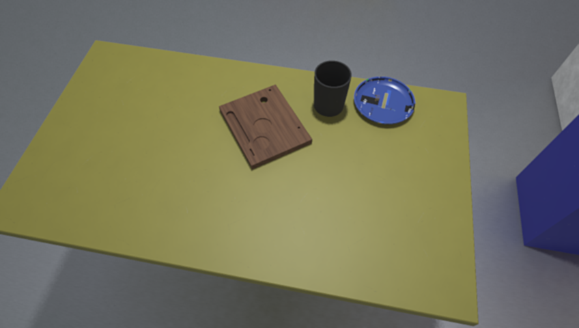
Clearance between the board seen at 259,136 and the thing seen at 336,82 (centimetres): 6.2 cm
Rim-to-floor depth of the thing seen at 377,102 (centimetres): 1.4 cm
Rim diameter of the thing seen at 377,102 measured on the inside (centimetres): 16.0 cm
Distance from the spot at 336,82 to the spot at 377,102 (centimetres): 13.2 cm
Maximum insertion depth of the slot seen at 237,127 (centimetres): 0.9 cm
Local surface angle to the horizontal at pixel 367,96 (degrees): 0°
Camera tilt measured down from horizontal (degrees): 59°
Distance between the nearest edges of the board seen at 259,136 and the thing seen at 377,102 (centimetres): 15.9 cm
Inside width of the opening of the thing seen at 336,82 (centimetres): 8.7 cm
